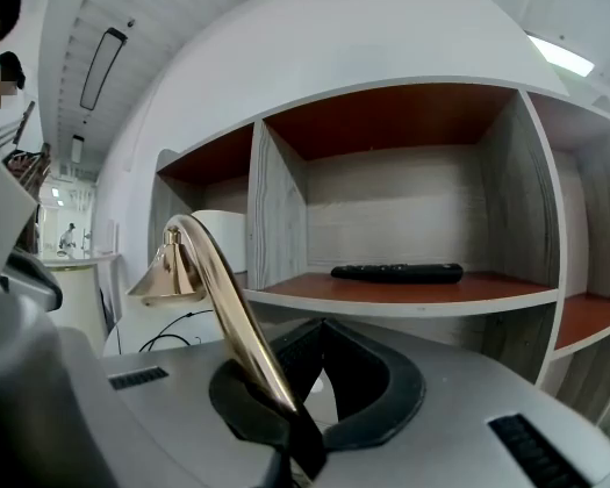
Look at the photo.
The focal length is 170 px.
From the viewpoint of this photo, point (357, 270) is 21.1 centimeters away.
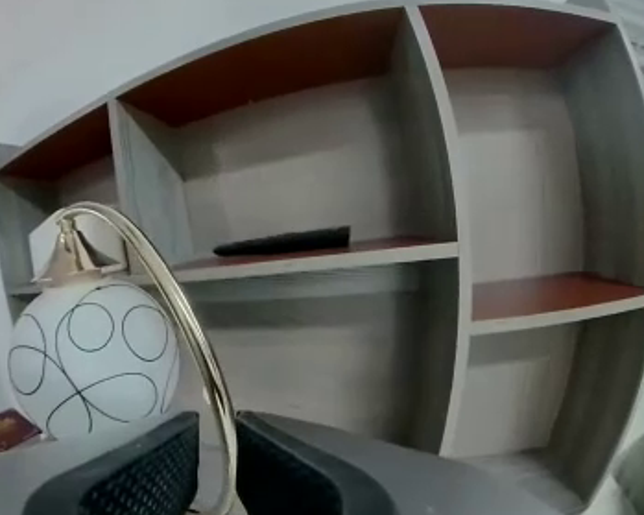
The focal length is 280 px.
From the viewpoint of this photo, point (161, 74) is 22.0 centimeters away.
